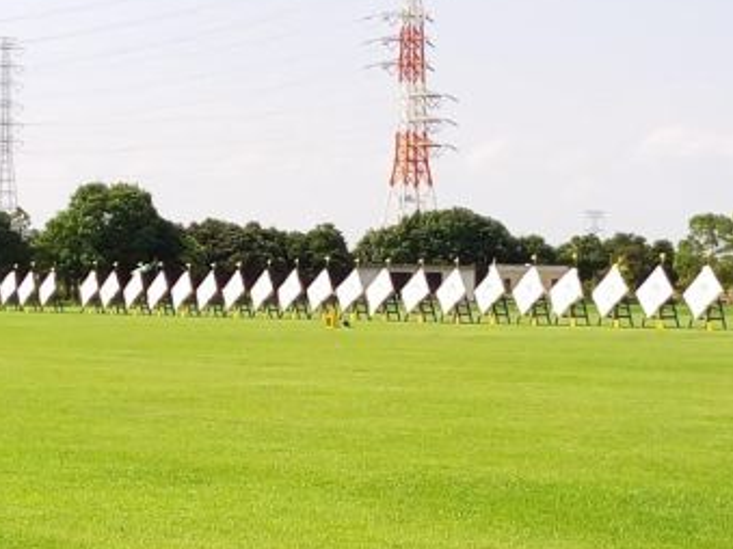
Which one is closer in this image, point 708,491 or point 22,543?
point 22,543

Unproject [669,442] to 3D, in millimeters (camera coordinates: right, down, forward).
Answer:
(3378, 1872, 16859)

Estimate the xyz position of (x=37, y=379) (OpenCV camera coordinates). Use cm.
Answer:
(-597, 191, 2724)

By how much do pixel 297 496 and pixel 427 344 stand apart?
3170 centimetres

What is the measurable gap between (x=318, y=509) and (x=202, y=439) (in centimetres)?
520

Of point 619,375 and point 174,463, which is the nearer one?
point 174,463

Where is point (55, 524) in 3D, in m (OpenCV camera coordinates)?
(-2.35, 1.89, 11.30)

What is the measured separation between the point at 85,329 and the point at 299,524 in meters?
48.5

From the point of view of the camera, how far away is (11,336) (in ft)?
165

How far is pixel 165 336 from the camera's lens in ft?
169

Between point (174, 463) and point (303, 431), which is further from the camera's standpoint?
point (303, 431)

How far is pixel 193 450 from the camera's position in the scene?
15956mm

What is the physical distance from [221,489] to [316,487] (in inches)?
33.1

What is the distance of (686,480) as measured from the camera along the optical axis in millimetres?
13644

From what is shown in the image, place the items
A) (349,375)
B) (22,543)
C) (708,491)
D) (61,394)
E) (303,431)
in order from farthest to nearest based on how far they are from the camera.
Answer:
(349,375)
(61,394)
(303,431)
(708,491)
(22,543)

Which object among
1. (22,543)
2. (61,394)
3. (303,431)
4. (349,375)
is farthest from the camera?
(349,375)

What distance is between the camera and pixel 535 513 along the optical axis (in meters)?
11.9

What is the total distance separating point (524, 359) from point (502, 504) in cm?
2312

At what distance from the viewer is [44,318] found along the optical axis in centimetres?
7771

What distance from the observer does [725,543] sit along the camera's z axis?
1065 cm

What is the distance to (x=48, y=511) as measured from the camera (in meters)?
11.9

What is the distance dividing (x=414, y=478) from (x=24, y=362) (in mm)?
21156

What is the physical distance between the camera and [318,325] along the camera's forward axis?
2603 inches
